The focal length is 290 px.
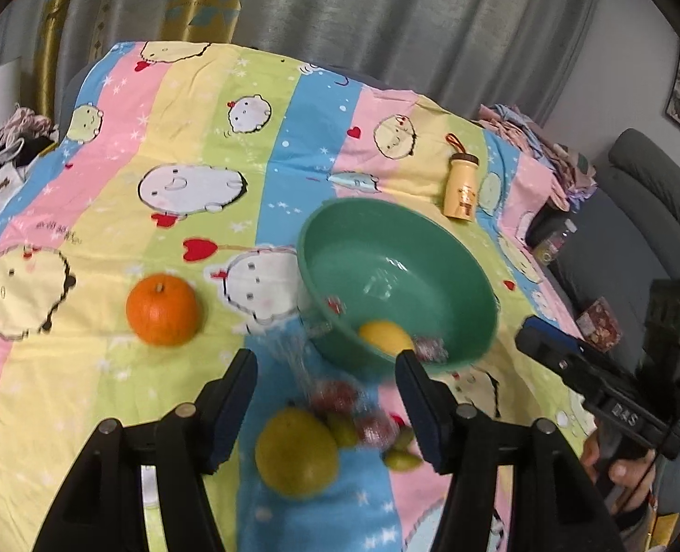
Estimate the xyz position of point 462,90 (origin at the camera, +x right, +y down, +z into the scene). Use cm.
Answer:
(49.9, -74.8, 88.9)

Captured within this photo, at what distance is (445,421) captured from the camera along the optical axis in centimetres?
7.1

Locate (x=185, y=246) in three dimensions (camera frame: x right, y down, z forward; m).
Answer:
(-0.171, -0.034, 0.282)

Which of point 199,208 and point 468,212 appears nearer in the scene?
point 199,208

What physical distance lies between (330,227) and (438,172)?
37.7cm

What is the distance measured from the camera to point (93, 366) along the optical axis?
158 mm

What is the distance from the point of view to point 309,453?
143 millimetres

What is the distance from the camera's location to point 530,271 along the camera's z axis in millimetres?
576

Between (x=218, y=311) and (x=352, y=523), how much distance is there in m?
0.214

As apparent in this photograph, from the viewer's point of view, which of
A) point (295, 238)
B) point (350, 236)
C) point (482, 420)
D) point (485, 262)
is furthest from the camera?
point (485, 262)

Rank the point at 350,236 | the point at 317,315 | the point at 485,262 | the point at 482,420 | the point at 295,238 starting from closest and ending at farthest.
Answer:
the point at 482,420
the point at 317,315
the point at 350,236
the point at 295,238
the point at 485,262

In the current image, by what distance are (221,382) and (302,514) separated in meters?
0.143

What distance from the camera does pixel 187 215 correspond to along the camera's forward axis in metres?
0.318

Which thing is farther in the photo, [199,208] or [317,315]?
[199,208]

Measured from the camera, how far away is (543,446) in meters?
0.054

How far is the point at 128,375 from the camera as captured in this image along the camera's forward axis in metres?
0.169

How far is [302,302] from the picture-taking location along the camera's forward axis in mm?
243

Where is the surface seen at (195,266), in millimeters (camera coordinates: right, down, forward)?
(-150, -11, 270)

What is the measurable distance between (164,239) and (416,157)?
1.559 feet

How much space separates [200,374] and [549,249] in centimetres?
85.1

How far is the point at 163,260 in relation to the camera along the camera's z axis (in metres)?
0.258

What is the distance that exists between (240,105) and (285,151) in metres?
0.122

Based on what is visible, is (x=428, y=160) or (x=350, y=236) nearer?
(x=350, y=236)
